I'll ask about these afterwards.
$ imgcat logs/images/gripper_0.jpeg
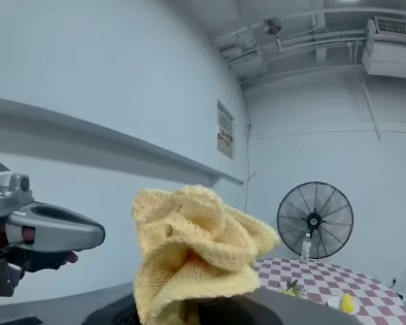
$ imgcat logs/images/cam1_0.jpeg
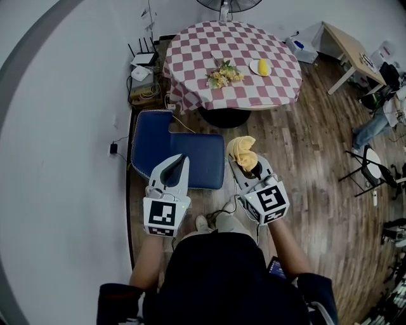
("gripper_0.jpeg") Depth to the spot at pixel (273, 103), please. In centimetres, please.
239 centimeters.
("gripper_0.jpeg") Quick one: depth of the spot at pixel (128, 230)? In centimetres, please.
80 centimeters.
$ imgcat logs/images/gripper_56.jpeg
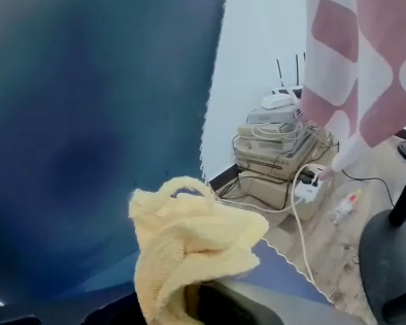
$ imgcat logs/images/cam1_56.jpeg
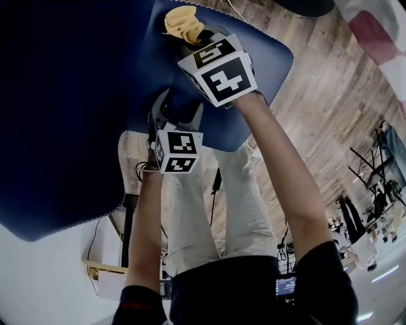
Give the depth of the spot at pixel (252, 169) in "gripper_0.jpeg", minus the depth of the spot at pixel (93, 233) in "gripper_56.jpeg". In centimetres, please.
220 centimeters.
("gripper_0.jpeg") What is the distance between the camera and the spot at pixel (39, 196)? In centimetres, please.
44 centimeters.
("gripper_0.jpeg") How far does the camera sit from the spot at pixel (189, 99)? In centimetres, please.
124 centimeters.
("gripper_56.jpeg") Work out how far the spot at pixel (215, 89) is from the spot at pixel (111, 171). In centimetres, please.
76 centimeters.
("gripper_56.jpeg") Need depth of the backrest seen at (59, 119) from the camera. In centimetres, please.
8 centimeters.
